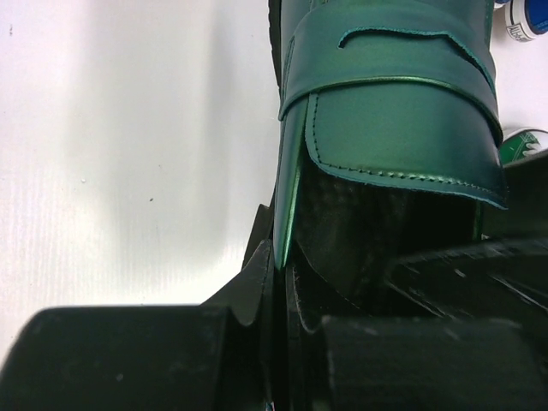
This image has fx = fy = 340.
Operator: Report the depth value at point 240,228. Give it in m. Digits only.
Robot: 0.316
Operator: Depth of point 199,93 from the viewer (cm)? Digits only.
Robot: 29.7
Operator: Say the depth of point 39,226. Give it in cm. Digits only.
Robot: 25.0
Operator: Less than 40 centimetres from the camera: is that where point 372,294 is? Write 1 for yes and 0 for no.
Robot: 1
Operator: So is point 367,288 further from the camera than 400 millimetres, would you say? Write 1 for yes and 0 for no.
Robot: 0
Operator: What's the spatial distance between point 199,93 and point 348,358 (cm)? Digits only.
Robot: 30.0
